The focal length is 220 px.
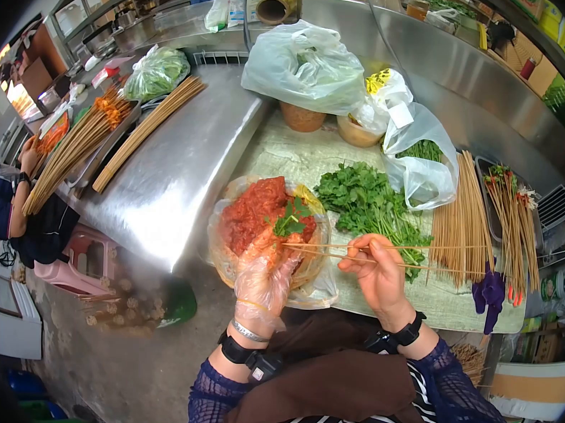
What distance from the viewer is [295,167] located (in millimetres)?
516

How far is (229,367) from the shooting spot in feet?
0.830

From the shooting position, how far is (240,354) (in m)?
0.253

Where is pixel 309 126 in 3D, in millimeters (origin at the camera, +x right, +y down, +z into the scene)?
(70, -223, 538)

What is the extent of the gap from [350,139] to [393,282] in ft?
1.271

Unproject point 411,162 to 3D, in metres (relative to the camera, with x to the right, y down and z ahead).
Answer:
(0.285, -0.112, 0.419)

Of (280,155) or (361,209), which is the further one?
(280,155)

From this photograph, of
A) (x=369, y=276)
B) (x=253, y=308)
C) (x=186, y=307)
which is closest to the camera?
(x=253, y=308)

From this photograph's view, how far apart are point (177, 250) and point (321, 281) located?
254 millimetres

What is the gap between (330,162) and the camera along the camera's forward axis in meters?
0.521

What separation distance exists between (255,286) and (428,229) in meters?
0.420

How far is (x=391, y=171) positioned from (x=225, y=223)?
39.8 centimetres

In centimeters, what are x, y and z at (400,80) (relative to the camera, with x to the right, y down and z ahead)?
(27.8, -31.7, 39.7)

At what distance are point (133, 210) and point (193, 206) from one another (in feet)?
0.439

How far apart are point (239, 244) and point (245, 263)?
9.7 centimetres

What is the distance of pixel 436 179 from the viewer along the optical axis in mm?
382

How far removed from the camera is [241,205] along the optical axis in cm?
39.5

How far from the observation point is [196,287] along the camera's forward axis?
36.31 inches

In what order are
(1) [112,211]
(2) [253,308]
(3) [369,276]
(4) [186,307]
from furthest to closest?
(4) [186,307], (1) [112,211], (3) [369,276], (2) [253,308]

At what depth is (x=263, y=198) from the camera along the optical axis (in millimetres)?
392

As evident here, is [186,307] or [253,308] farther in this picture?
[186,307]

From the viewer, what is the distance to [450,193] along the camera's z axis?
0.375 meters
